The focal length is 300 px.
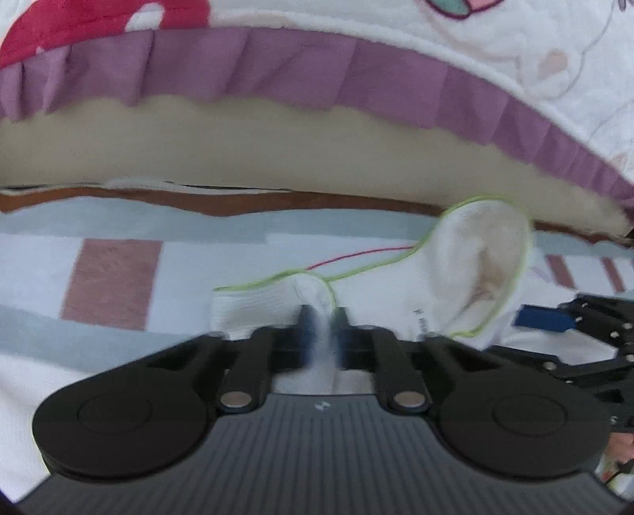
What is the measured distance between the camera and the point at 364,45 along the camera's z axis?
132mm

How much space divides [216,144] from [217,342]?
153 mm

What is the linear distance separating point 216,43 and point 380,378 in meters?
0.174

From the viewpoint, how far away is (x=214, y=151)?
19.5 centimetres

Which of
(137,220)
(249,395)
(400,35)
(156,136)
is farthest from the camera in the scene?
(137,220)

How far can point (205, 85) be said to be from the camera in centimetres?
14.3

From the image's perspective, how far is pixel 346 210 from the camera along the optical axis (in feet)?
0.879

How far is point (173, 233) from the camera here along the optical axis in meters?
0.233

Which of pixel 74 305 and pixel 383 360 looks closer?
pixel 383 360

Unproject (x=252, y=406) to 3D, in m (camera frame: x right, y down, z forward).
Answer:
(-0.016, 0.033, 0.061)

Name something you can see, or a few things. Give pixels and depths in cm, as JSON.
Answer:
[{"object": "striped blanket", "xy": [119, 273], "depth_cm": 20.7}, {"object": "purple frill", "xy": [277, 67], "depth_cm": 14.4}]

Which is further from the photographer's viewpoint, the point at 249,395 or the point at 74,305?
the point at 74,305

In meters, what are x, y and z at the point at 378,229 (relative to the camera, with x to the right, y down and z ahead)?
(0.052, -0.030, 0.270)

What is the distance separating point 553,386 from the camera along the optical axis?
0.184ft

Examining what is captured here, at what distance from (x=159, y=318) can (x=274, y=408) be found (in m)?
0.178

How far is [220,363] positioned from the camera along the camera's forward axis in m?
0.085

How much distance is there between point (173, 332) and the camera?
0.196 meters

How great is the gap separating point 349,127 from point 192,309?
17.7 cm
